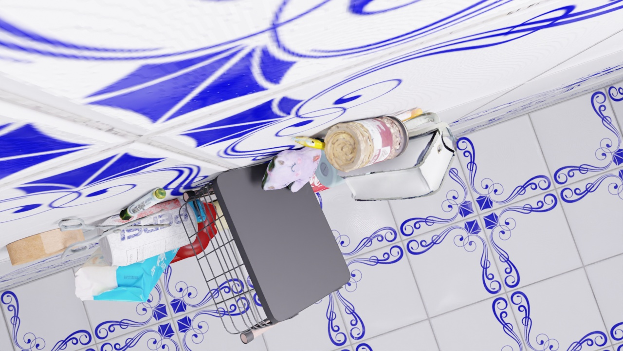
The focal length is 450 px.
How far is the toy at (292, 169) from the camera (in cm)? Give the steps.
Edges: (262, 188), (322, 151)
True size parallel to the image plane ≈ 9.6 cm
Size in pixels = sqrt((322 - 262)^2 + (188 - 151)^2) = 70 px
Depth = focal length * true size / size in pixels = 450 * 9.6 / 70 = 61.7 cm
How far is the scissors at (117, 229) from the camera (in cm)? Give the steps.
Edges: (61, 258), (170, 225)
True size parallel to the image plane ≈ 15.1 cm
Size in pixels = sqrt((170 - 61)^2 + (258 - 225)^2) = 114 px
Depth = focal length * true size / size in pixels = 450 * 15.1 / 114 = 59.6 cm
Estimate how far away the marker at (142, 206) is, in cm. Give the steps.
Edges: (121, 218), (165, 190)
True size parallel to the image plane ≈ 6.9 cm
Size in pixels = sqrt((165 - 121)^2 + (218 - 190)^2) = 52 px
Depth = focal length * true size / size in pixels = 450 * 6.9 / 52 = 59.7 cm
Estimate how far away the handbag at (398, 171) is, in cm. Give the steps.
Edges: (353, 198), (449, 127)
True size parallel to the image plane ≈ 17.5 cm
Size in pixels = sqrt((449 - 353)^2 + (198 - 127)^2) = 119 px
Depth = focal length * true size / size in pixels = 450 * 17.5 / 119 = 66.2 cm
